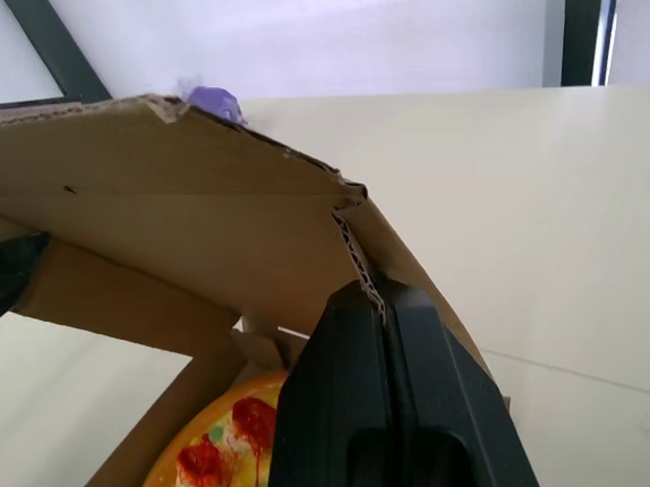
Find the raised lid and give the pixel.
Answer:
[144, 194]

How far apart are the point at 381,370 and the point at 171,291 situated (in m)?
0.21

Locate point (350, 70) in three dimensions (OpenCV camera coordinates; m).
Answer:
(0.051, -0.343, 0.882)

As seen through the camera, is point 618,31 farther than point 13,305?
Yes

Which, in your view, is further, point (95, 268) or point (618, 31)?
point (618, 31)

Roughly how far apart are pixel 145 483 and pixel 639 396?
0.28 metres

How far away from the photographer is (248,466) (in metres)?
0.24

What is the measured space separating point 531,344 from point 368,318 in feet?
0.84

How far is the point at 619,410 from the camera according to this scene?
0.24 meters

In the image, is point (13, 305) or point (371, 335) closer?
point (371, 335)

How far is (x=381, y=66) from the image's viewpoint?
84.5cm

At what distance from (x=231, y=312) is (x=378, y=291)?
8.68 inches

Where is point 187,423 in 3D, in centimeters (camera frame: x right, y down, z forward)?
(-8.6, 11.2, 27.6)

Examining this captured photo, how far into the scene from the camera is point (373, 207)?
2.91 inches

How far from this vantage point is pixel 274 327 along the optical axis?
0.910 feet

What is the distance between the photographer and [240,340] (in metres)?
0.29

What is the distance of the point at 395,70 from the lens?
2.755ft

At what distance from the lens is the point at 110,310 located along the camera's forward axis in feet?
0.76
